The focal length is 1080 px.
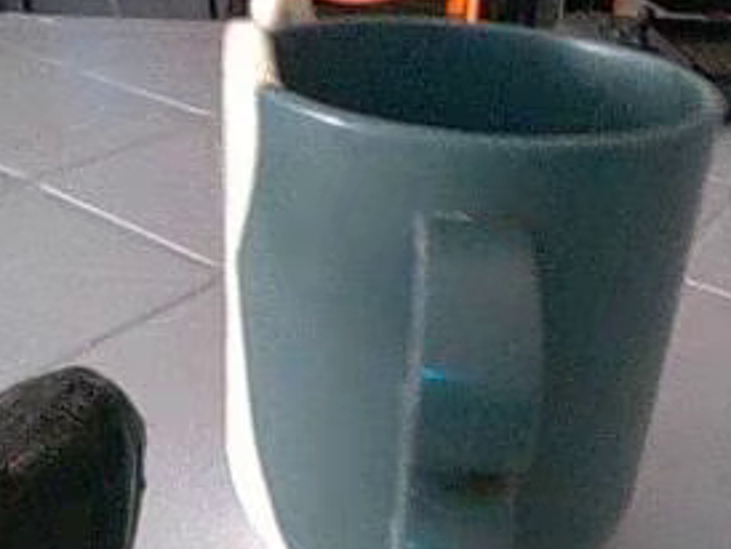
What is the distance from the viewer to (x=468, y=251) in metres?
0.140

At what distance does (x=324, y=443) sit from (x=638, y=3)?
0.474 metres

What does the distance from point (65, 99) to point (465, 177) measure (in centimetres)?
36.2

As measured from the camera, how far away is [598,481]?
6.88 inches

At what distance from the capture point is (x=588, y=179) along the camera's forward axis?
0.148 metres

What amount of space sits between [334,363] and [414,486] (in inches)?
1.11

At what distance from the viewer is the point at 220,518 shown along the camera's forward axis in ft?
0.679

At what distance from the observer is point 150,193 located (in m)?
0.373

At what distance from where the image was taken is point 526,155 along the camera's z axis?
144 millimetres

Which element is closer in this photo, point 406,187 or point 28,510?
point 28,510

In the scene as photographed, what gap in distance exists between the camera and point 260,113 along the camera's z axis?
0.157 m

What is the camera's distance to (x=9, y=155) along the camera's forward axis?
15.77 inches

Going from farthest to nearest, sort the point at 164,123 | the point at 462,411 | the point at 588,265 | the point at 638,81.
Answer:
the point at 164,123, the point at 638,81, the point at 588,265, the point at 462,411

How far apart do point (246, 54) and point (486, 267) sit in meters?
0.052

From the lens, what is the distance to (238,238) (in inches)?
6.72

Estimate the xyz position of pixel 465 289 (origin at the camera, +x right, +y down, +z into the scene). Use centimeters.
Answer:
(1.2, 0.2, 13.5)

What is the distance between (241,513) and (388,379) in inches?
2.68

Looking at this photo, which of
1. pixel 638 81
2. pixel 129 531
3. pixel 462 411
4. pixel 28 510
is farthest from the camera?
pixel 638 81

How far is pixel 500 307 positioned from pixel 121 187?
263 mm

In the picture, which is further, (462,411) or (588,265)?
(588,265)

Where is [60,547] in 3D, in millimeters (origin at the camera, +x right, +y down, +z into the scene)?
(-23, 20, 79)

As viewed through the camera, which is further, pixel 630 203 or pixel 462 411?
pixel 630 203

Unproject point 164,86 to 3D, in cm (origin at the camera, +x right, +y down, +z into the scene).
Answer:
(-9.3, -8.6, 50.7)
